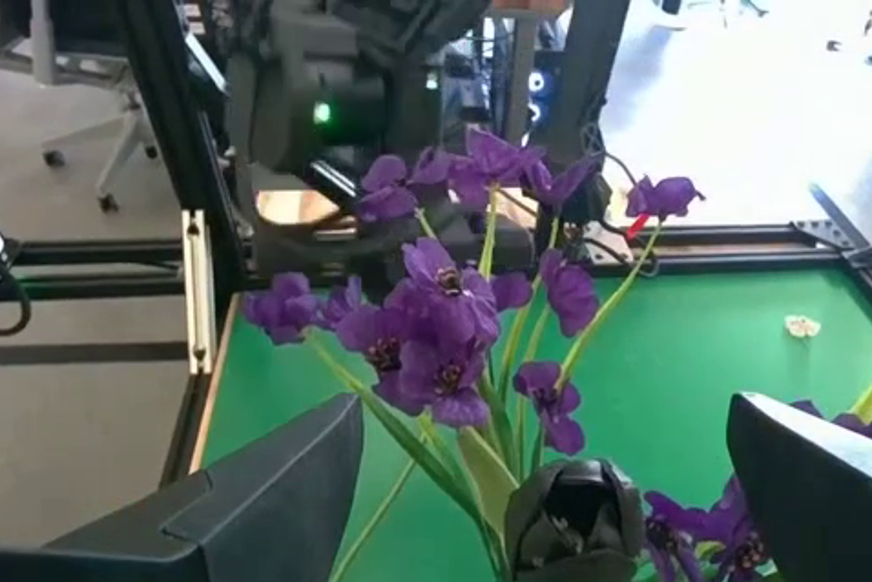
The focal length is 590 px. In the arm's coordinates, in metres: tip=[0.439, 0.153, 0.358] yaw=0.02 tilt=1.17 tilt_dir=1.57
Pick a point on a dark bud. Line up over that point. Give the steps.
Dark bud: pixel (573, 520)
Going straight down, the gripper lands at: (542, 525)
Error right in the image: about 0.007 m
Error up in the image: about 0.002 m
Image right, in the arm's axes = (cos(yaw), sin(yaw)) = (cos(0.02), sin(0.02)) = (1.000, 0.020)
Image up, in the arm's axes = (-sin(yaw), cos(yaw)) = (-0.020, 1.000)
Move = error right * image right + error up * image up = 0.007 * (1.000, 0.020) + 0.002 * (-0.020, 1.000) = (0.007, 0.002) m
Goal = tip + move = (0.439, 0.153) + (0.007, 0.002) = (0.446, 0.155) m
Length of the move = sqrt(0.007^2 + 0.002^2) = 0.007 m
Already lined up (within 0.02 m)? 0.007 < 0.02, so yes
